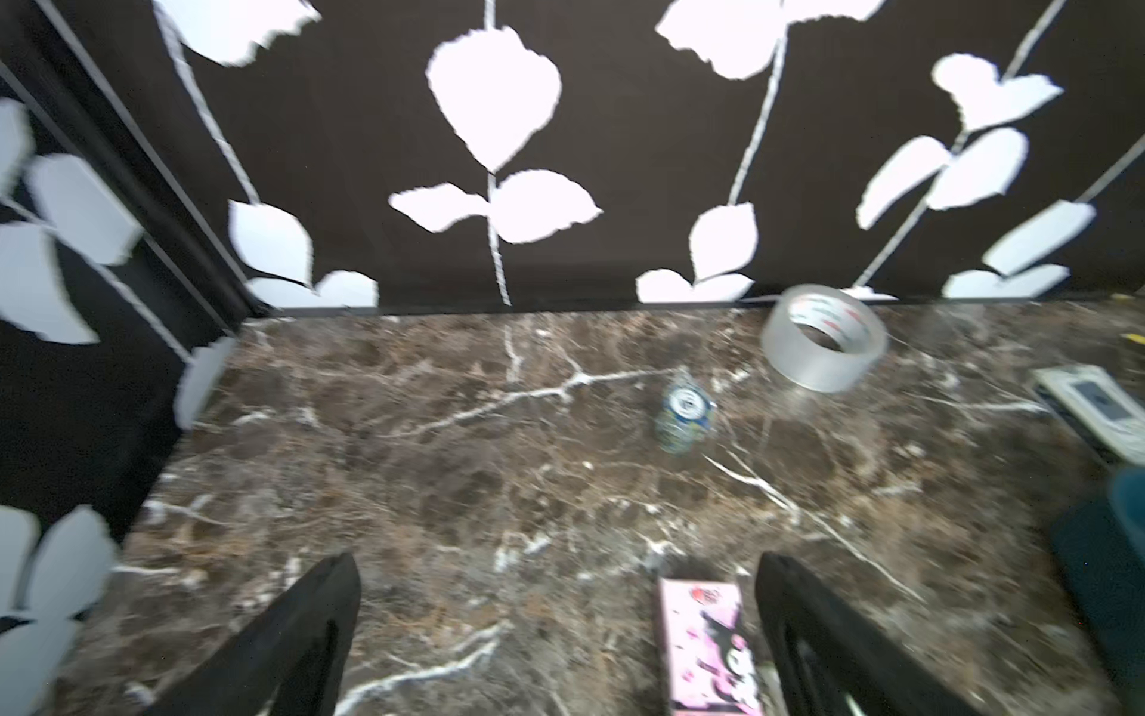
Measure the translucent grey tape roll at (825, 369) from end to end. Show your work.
True span ≈ 10.6 cm
Endpoints: (798, 383), (848, 296)
Apparent span = √((848 − 798)² + (383 − 296)²) = 100 px
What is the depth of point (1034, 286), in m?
0.507
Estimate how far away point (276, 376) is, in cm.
38.7
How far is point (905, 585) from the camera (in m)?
0.298
